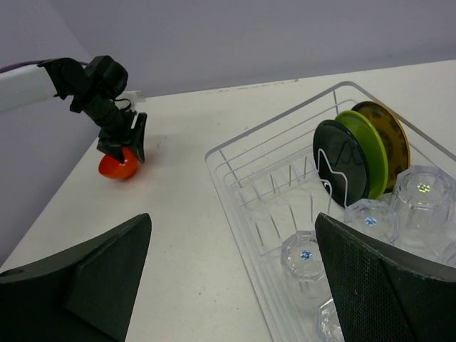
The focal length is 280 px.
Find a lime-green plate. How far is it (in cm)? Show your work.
Position in the image: (358, 125)
Endpoints: (350, 110), (384, 190)
Size in the image = sqrt((384 - 350)**2 + (190 - 110)**2) = 87 px
Real size ~ 12.8 cm
Depth = focal length * real size / size in the image = 280 * 12.8 / 87 = 41.2 cm
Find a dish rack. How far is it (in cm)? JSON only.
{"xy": [273, 196], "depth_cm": 54.9}
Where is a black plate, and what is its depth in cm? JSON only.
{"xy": [333, 137], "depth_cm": 43.7}
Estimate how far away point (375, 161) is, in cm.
38.1
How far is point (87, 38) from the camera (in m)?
0.898
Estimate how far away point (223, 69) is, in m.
0.839
